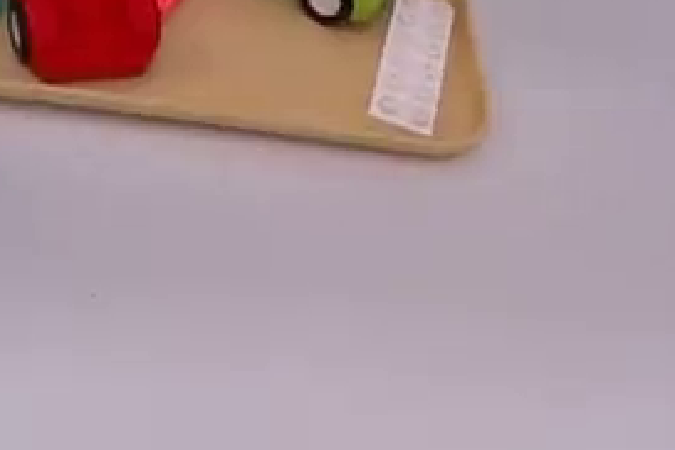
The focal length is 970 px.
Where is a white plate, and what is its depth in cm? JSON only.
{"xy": [414, 63], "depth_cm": 47.7}
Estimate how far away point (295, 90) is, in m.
0.46
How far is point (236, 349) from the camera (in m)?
0.38
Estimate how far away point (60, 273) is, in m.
0.38
